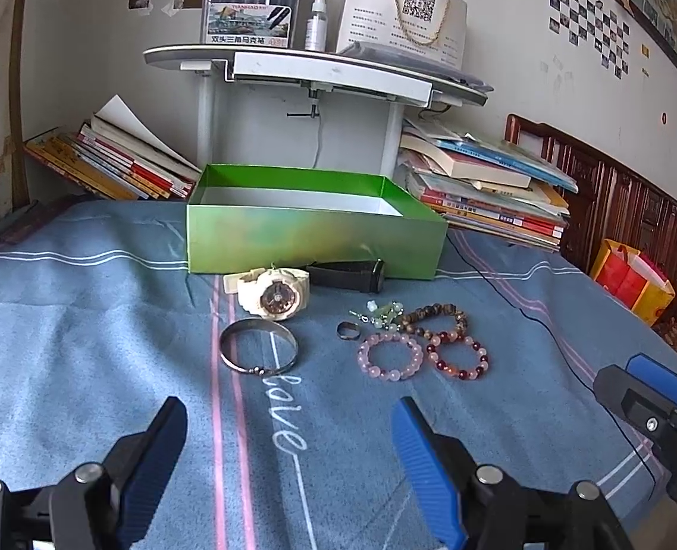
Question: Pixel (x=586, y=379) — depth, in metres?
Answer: 0.296 m.

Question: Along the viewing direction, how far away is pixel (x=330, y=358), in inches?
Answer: Estimated at 10.6 in.

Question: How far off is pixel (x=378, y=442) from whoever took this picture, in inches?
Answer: Around 8.1 in.

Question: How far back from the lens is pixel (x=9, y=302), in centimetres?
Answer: Around 24.2 cm.

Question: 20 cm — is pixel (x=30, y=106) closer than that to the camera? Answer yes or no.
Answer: no

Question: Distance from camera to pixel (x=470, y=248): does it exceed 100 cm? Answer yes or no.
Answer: no

